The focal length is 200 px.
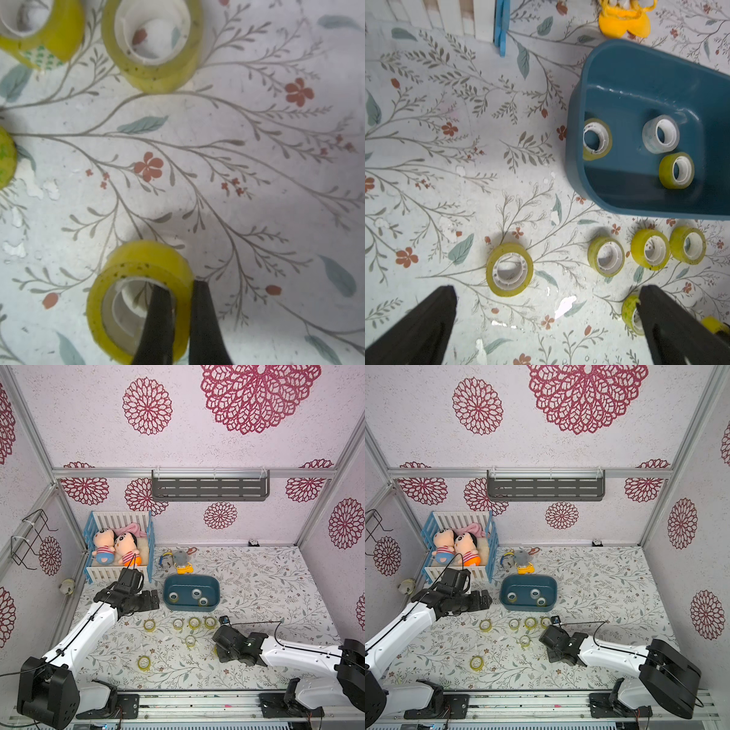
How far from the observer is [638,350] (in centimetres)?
27.6

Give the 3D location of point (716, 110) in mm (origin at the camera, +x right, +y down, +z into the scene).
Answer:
(247, -99, 292)

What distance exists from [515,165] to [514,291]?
0.422 ft

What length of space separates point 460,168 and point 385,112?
0.285 ft

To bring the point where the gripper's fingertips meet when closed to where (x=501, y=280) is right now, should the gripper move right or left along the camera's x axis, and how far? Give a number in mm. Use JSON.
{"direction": "left", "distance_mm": 53}

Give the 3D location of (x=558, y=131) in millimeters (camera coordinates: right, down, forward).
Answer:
(13, -61, 260)

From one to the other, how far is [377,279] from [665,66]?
373 millimetres

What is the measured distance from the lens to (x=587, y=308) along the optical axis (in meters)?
0.259

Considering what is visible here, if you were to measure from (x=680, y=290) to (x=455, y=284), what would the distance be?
0.310m

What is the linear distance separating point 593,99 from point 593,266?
0.671ft

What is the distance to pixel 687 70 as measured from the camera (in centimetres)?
24.0

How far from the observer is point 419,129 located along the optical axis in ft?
0.714

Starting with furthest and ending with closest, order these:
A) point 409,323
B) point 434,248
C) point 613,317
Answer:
point 613,317, point 434,248, point 409,323

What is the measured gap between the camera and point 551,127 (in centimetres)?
25.8

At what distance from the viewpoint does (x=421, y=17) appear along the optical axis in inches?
8.20

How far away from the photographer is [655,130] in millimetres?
272

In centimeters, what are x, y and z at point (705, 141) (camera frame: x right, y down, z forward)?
(24.6, -5.9, 31.0)

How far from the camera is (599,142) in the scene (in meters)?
0.268

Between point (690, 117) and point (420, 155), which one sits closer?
point (420, 155)

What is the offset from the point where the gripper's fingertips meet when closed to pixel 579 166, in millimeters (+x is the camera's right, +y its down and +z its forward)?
(28, -64, 100)

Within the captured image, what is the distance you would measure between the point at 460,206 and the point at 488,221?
0.111 ft

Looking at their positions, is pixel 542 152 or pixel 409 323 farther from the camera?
pixel 542 152

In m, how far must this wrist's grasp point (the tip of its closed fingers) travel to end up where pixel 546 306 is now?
0.175

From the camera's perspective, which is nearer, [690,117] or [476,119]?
[476,119]

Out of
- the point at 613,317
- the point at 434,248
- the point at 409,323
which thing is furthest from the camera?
the point at 613,317

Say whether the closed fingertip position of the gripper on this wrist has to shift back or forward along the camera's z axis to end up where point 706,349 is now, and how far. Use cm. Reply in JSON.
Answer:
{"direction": "back", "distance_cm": 3.8}

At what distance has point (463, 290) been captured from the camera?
0.728 feet
